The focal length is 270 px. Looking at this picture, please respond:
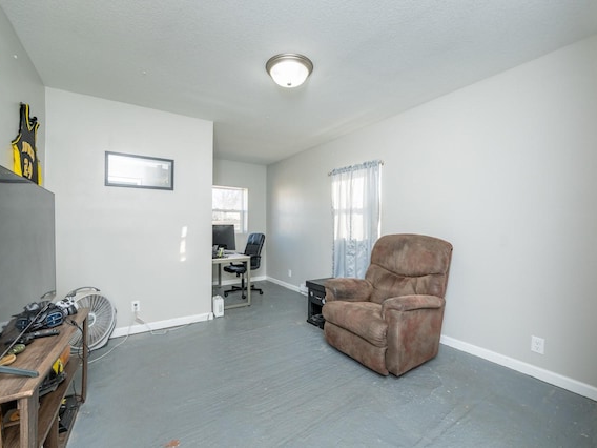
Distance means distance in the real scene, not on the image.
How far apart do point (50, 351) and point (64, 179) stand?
7.19 ft

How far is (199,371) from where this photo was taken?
2.19 metres

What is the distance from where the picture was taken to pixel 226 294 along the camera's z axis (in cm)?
450

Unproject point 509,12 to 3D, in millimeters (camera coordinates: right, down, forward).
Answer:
(1308, -1321, 1724)

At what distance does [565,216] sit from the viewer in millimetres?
2109

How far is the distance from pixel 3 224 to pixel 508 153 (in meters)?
3.37

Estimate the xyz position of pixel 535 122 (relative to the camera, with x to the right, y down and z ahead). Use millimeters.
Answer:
(1918, -824, 2255)

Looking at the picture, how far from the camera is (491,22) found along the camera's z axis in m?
1.81

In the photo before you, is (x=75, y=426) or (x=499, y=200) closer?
(x=75, y=426)

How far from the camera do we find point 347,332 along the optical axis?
2458 mm

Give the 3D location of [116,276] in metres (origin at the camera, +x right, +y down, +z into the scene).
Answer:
(-2.01, 0.57, 2.84)

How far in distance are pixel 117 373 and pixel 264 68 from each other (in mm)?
2821

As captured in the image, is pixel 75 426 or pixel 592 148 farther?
pixel 592 148

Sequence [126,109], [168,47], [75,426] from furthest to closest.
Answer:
[126,109] > [168,47] > [75,426]

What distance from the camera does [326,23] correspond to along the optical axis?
69.1 inches

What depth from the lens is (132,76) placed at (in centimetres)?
234

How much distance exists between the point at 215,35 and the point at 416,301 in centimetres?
253

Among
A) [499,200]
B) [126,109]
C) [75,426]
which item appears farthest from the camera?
[126,109]

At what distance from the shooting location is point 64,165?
2587 mm

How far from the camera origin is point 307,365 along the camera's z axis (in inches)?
91.7

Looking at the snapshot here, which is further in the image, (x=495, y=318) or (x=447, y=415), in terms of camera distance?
(x=495, y=318)

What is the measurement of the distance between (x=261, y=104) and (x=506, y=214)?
2.61 meters

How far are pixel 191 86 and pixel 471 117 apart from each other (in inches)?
107
